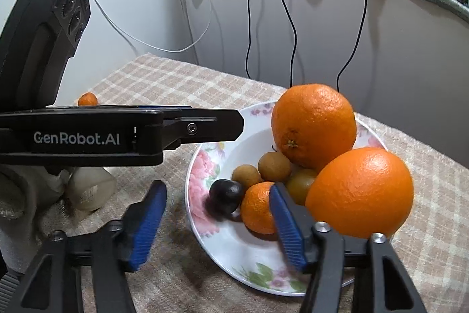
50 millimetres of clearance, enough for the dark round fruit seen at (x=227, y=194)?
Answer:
yep
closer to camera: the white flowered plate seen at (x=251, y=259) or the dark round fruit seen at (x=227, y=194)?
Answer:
the white flowered plate
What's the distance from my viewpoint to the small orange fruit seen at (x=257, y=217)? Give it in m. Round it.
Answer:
approximately 0.13 metres
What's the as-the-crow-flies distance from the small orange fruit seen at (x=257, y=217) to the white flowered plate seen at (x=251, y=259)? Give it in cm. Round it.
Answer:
approximately 3 centimetres
